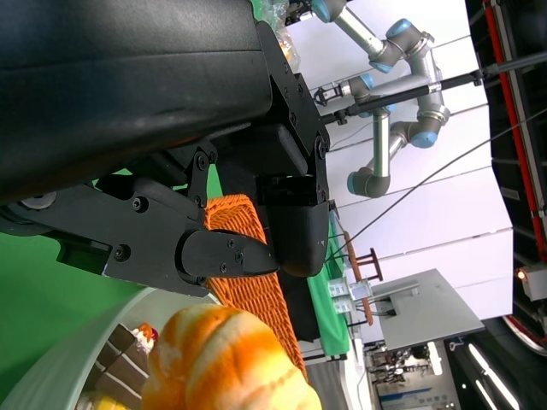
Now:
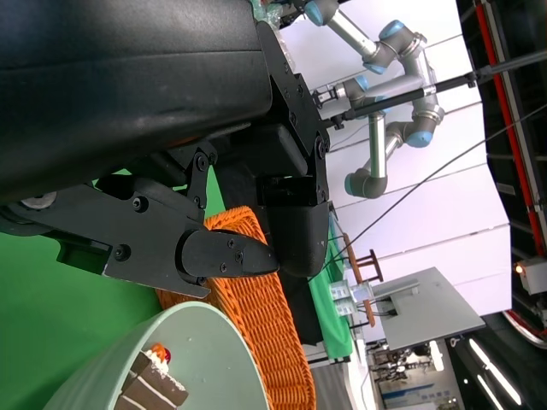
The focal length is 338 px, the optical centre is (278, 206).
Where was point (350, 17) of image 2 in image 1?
[358, 14]
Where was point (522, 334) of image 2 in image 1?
[522, 340]
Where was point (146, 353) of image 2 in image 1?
[132, 331]
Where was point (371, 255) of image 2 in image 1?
[371, 254]
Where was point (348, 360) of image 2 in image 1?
[344, 357]
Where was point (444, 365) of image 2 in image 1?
[443, 369]
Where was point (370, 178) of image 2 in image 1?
[373, 177]
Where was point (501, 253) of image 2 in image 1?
[503, 257]
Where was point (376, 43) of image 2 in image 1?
[383, 41]
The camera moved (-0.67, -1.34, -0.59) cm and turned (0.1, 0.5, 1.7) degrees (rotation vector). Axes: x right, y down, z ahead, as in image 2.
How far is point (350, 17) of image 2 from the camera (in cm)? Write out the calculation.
Match in image 1: (358, 14)
Lens distortion: small
Corrected for the turn = (358, 14) rotated by (-0.1, -0.5, -1.7) degrees = (349, 13)
Disparity in y = 13 - 17 = -4 px, too small to triangulate
Estimated depth: about 176.0 cm
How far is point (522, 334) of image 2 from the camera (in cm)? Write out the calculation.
Match in image 1: (522, 340)
Lens distortion: small
Corrected for the turn = (522, 340) rotated by (-0.1, -0.5, -1.7) degrees = (522, 333)
Disparity in y = 333 - 334 = -1 px, too small to triangulate
Estimated depth: about 445.3 cm
